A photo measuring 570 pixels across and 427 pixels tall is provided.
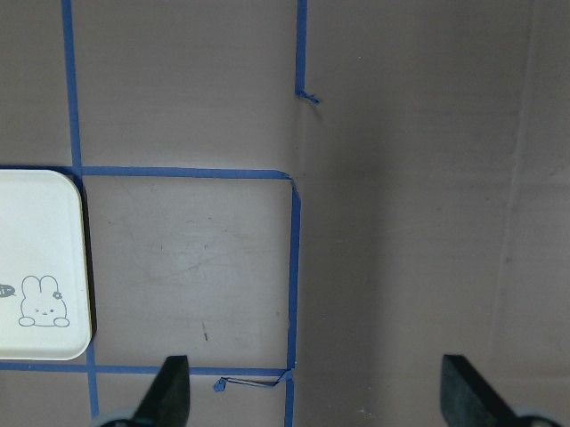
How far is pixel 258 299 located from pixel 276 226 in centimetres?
9.0

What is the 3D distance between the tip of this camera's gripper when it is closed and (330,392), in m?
0.383

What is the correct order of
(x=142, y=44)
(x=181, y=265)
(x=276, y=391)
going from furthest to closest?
(x=276, y=391) → (x=181, y=265) → (x=142, y=44)

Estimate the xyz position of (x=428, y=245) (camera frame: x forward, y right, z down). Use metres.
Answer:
(0.470, 0.161, 0.035)

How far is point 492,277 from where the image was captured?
0.478 meters

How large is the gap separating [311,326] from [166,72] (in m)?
0.325

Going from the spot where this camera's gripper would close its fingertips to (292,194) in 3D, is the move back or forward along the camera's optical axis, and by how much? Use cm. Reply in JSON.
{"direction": "forward", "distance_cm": 29.8}

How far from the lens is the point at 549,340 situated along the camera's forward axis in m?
0.494

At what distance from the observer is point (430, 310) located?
485 mm

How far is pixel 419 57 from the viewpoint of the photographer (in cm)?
43.0

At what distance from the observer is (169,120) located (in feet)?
1.450

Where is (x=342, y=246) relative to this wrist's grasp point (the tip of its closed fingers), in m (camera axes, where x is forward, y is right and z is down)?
(0.310, 0.050, -0.022)

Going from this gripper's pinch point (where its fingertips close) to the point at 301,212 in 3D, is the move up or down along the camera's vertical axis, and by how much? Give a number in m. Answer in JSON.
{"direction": "up", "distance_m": 0.061}

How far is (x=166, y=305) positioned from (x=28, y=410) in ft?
0.745

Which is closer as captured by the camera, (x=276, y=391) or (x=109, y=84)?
(x=109, y=84)

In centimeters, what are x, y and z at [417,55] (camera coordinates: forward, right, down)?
(43.0, 13.5, -16.6)

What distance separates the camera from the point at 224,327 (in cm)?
48.9

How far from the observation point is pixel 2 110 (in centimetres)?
43.9

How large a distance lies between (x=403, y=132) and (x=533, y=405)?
378mm

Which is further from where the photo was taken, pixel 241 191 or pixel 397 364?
pixel 397 364

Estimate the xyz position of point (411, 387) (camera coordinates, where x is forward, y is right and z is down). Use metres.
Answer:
(0.505, 0.151, 0.211)

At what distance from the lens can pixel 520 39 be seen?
42.7 centimetres

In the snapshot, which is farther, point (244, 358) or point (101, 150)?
point (244, 358)

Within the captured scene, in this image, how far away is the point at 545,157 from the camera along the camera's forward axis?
0.451 meters

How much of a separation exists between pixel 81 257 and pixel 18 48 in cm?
23.0

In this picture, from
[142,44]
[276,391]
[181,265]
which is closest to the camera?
[142,44]

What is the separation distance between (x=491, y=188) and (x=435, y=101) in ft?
0.376
